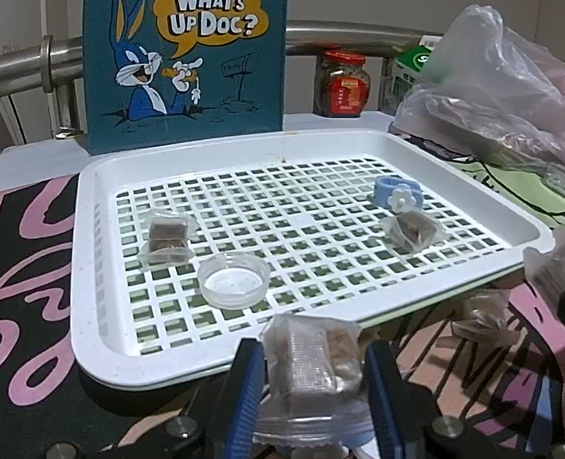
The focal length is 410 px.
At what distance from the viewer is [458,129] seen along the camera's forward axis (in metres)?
0.482

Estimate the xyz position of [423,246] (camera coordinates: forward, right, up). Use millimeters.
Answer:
(271, 98, -11)

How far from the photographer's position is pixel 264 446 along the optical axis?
15.8 cm

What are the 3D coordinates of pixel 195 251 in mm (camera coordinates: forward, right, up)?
(264, -57, -14)

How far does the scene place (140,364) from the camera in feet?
0.497

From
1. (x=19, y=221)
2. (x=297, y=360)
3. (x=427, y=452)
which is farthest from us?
(x=19, y=221)

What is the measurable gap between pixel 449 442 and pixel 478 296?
0.566 ft

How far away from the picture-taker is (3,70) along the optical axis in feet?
1.423

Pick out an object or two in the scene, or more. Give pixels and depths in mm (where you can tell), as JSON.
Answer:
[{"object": "pale blue flower-shaped clip", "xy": [394, 192], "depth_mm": 314}, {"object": "brown-filled packet", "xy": [166, 235], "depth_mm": 247}, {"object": "white plastic grid tray", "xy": [534, 237]}, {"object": "crumpled clear plastic bag", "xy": [505, 95]}, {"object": "clear round lid", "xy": [232, 280]}]

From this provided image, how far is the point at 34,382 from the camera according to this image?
0.572ft

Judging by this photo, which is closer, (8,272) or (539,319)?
(539,319)

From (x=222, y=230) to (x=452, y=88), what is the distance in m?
0.391

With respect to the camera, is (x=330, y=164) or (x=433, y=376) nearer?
(x=433, y=376)

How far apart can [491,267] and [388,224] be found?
100 millimetres

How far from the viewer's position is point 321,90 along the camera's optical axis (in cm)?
60.7

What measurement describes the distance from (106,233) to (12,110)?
502 mm

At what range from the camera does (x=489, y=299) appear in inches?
8.52

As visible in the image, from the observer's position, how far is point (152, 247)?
0.797 feet
